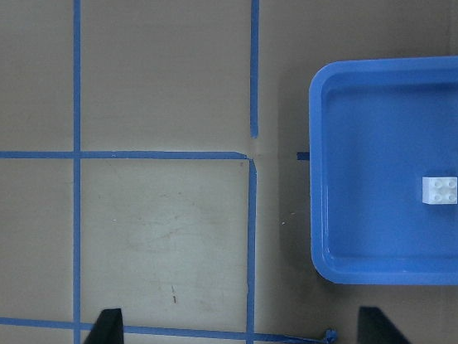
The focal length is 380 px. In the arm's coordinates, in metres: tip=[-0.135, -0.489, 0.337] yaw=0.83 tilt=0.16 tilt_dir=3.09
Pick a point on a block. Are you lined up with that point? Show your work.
Block: pixel (439, 189)
Going straight down, the gripper lands at: (252, 220)
Error right in the image ≈ 0.222 m
Error up in the image ≈ 0.037 m
Image right, in the arm's axes = (cos(yaw), sin(yaw)) = (cos(0.83), sin(0.83)) = (0.675, 0.738)
Image up, in the arm's axes = (-sin(yaw), cos(yaw)) = (-0.738, 0.675)
Move = error right * image right + error up * image up = 0.222 * (0.675, 0.738) + 0.037 * (-0.738, 0.675) = (0.123, 0.189) m
New position = tip + move = (-0.135, -0.489) + (0.123, 0.189) = (-0.012, -0.300) m
Distance to move = sqrt(0.123^2 + 0.189^2) = 0.225 m
Lined up (within 0.02 m)? 0.225 >= 0.02, so no
